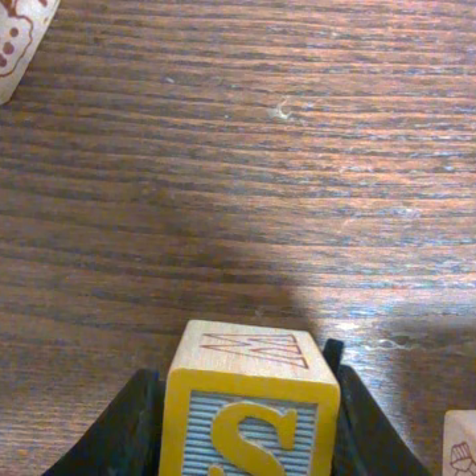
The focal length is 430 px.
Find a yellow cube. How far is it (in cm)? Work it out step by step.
Location: (251, 394)
Endpoints: (166, 397), (337, 410)
Apparent size = sqrt((337 - 166)**2 + (410 - 397)**2) = 171 px
Actual size ~ 3.0 cm
Distance from the camera = focal length * actual size / apparent size = 430 * 3.0 / 171 = 7.5 cm
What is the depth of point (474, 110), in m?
0.101
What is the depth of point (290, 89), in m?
0.101
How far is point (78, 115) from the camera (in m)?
0.103
